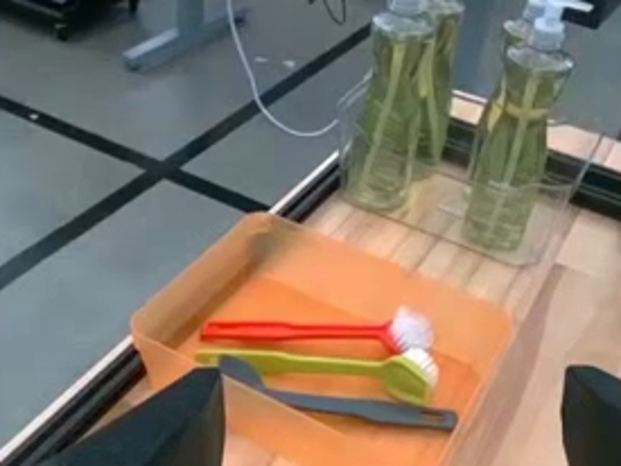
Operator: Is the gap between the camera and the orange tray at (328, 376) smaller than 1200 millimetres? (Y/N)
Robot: Y
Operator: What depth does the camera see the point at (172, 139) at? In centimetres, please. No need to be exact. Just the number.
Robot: 251
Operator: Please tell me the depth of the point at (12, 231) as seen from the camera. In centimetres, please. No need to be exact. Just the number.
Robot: 206
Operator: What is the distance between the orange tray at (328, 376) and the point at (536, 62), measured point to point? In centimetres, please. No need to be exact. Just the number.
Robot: 33
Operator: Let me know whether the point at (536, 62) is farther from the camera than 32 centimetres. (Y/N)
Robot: Y
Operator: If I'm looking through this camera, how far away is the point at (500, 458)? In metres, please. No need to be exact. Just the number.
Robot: 0.55
